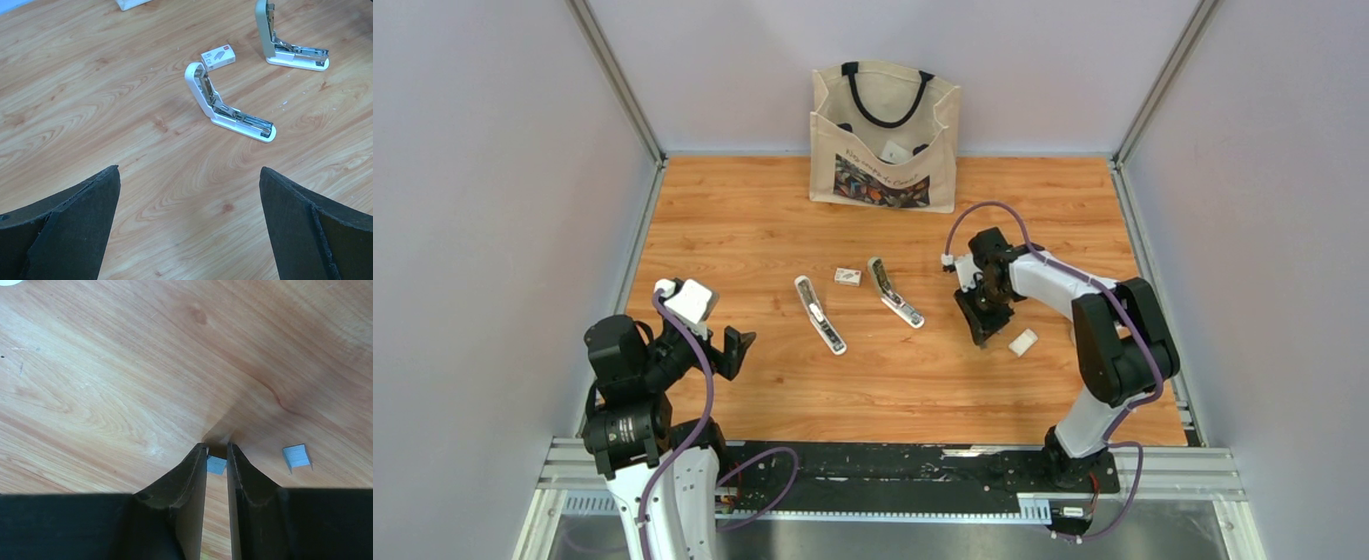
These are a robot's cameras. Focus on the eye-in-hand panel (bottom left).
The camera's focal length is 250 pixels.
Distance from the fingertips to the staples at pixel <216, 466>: 1.5cm.
